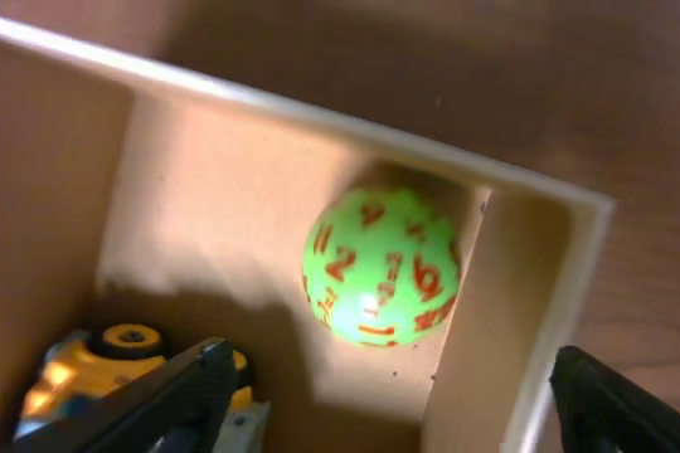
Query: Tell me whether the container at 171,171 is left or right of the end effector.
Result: left
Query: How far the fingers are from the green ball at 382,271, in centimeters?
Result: 5.8
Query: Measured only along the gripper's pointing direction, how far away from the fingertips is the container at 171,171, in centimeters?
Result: 12.2
